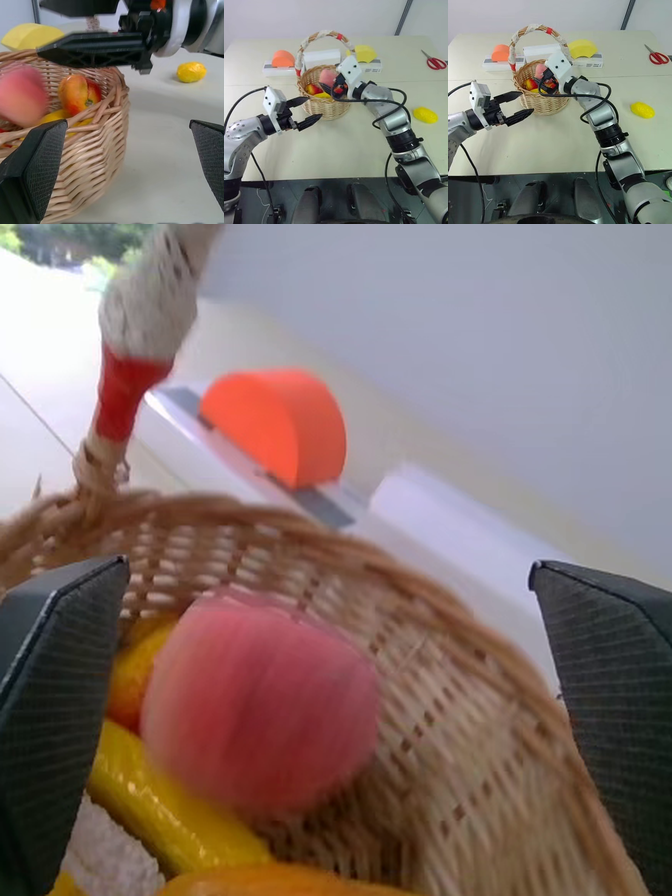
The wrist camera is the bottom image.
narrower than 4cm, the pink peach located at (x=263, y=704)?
No

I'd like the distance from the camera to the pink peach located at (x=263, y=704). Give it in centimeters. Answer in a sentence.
Relative to the camera, the pink peach located at (x=263, y=704) sits at a depth of 17cm.

